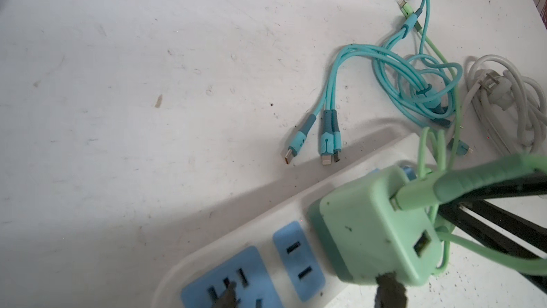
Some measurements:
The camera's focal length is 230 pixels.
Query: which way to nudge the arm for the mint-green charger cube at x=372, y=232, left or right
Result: right
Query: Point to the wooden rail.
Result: Wooden rail not found
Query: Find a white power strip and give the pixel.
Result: x=265, y=259
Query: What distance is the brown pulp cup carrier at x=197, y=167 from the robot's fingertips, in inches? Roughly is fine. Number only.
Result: Brown pulp cup carrier not found
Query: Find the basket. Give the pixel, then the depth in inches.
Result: Not in the image
